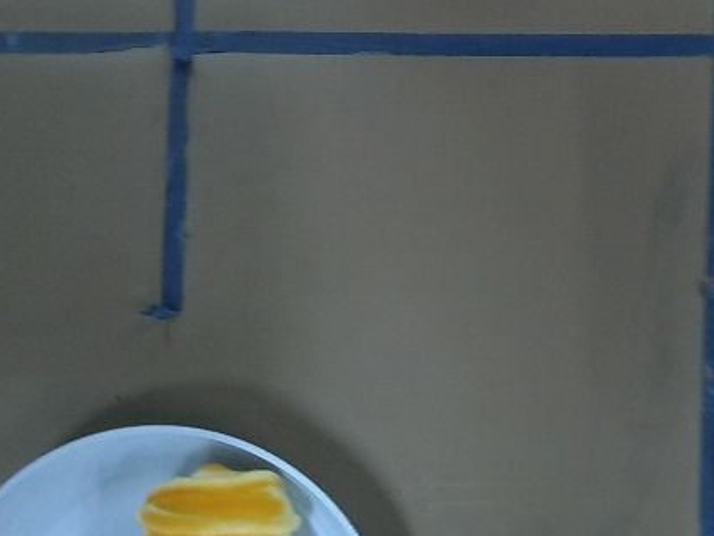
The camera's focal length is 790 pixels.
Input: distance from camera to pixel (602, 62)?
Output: about 35.0 cm
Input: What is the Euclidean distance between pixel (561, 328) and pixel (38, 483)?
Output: about 23.7 cm
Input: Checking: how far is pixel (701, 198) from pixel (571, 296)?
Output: about 7.1 cm
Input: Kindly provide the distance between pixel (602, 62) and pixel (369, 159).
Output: about 11.1 cm
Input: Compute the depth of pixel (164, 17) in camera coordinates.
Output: about 36.9 cm
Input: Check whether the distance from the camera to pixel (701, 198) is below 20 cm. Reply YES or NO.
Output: NO
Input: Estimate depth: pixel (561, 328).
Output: about 34.6 cm
